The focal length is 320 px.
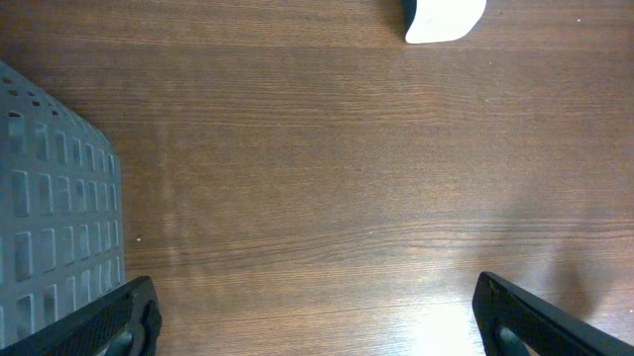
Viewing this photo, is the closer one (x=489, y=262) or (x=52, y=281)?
(x=52, y=281)

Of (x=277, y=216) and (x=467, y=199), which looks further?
(x=467, y=199)

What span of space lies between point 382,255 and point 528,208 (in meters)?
0.218

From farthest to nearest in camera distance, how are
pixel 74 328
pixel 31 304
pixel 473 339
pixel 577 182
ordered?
pixel 577 182 → pixel 473 339 → pixel 31 304 → pixel 74 328

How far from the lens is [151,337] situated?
0.096 m

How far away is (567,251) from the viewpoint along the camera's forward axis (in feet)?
1.451

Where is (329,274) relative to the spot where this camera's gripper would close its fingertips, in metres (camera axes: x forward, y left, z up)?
(0.300, -0.015, -0.084)

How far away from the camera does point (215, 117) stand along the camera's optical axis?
0.391 meters

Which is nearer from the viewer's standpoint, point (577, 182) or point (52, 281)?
point (52, 281)

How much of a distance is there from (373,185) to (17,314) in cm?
34.1

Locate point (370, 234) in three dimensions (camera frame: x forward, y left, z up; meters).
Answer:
(0.406, -0.066, -0.071)

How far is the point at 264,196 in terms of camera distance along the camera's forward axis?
1.286 feet

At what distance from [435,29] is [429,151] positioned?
0.156 meters

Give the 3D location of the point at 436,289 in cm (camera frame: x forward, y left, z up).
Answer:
(41.3, -15.2, -14.3)

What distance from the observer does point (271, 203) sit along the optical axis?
0.392 metres

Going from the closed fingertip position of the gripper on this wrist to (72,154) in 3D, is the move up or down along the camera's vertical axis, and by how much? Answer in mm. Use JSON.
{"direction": "up", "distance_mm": 53}

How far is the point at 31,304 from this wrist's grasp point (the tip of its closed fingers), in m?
0.201

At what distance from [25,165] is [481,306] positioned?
0.260m

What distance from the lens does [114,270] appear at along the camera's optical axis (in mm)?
326

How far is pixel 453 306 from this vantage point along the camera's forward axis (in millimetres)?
414

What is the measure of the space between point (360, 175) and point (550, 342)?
348mm

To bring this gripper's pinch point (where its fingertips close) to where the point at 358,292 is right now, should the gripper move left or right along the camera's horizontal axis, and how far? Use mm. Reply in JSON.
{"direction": "right", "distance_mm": 50}

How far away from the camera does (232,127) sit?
39.3cm

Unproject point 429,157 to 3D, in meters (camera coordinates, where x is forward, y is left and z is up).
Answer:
(0.425, -0.147, 0.028)

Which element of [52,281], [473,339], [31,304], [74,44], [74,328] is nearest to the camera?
[74,328]

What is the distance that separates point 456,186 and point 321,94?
8.48 inches

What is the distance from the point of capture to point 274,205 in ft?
1.289
